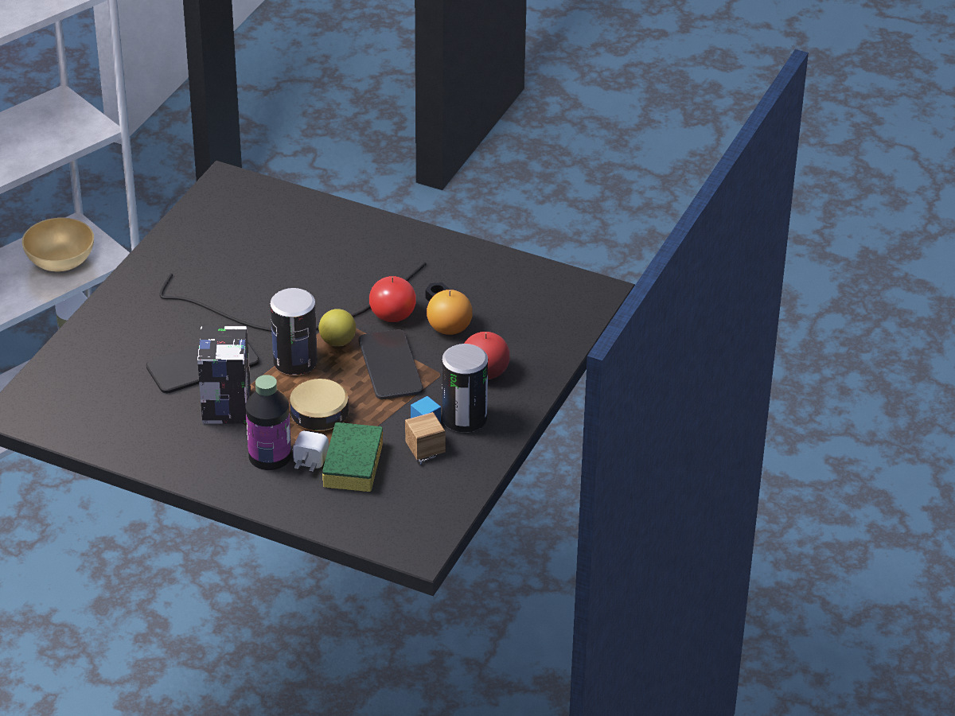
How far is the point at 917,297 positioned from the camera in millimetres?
5472

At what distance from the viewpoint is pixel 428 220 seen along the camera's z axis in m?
5.659

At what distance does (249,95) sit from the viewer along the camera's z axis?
6.015 metres

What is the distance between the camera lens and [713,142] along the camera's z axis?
5894mm

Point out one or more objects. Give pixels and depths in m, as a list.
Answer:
- ball (337, 327): 3.898 m
- sponge (352, 457): 3.702 m

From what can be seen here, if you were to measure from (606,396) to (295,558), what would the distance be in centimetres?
174.4

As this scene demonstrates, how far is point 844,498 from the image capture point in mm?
5001

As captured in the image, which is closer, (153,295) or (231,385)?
(231,385)

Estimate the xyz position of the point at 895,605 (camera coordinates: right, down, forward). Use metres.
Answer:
(0.772, 0.457, 4.783)

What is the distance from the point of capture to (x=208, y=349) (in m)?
3.737

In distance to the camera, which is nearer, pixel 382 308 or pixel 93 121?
pixel 382 308

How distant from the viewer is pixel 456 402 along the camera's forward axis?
3.751 m

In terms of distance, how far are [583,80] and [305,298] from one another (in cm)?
236.9

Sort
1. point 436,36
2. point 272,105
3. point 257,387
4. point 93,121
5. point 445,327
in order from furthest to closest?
point 272,105 > point 436,36 > point 93,121 > point 445,327 > point 257,387

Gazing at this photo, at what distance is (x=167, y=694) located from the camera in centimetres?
459.7

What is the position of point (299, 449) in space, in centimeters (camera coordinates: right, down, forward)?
(-25.5, 13.2, 371.2)

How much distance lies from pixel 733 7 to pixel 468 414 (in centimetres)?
280.0

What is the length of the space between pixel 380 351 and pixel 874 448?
5.002 feet
